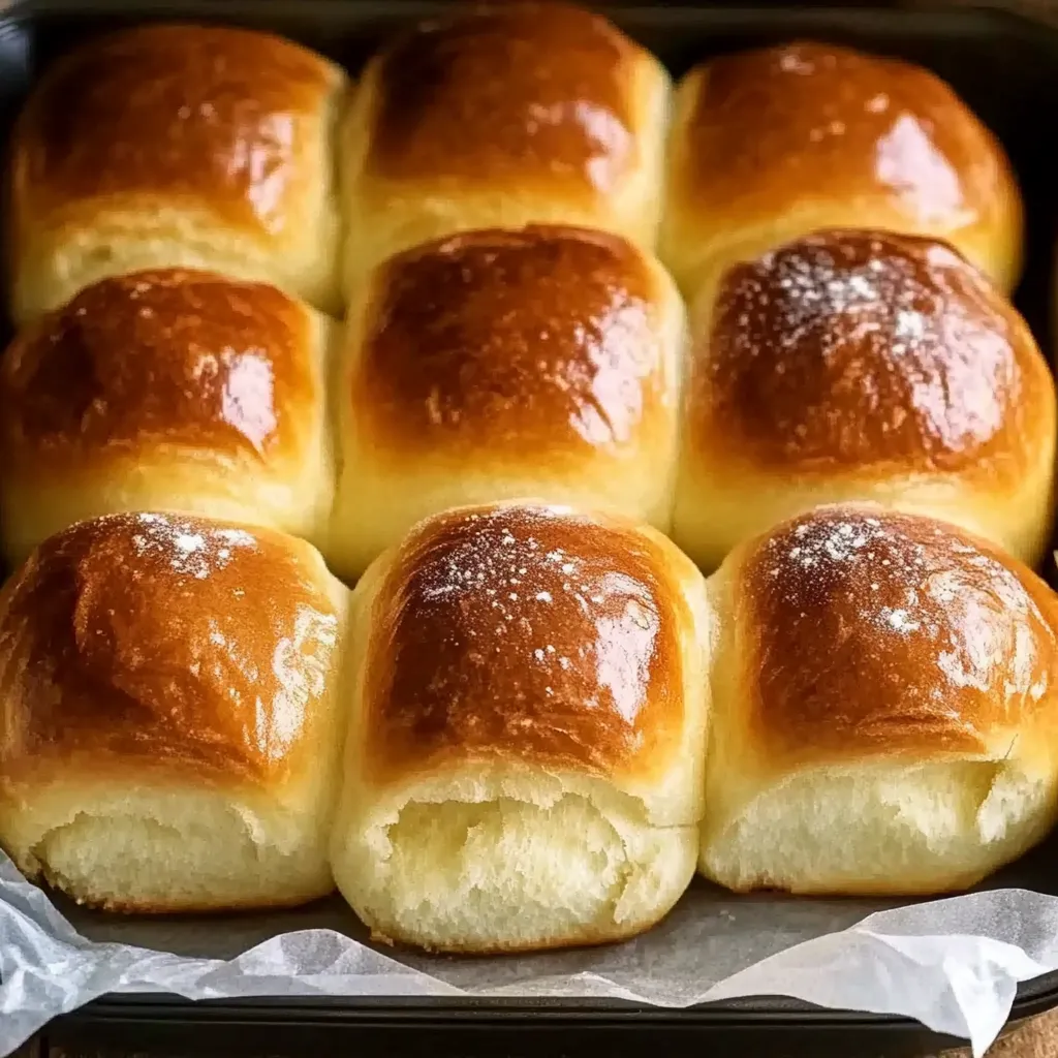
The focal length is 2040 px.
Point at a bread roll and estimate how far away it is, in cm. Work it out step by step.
Location: (522, 733)
Edges: (480, 952), (566, 510)
Size in pixels = √((566 - 480)² + (952 - 510)²) = 450 px
Actual size ≈ 7.6 cm
Depth = focal length · actual size / size in pixels = 2040 · 7.6 / 450 = 34.5 cm
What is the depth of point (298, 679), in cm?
35.5
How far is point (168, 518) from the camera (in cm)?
37.0
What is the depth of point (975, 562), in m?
0.36
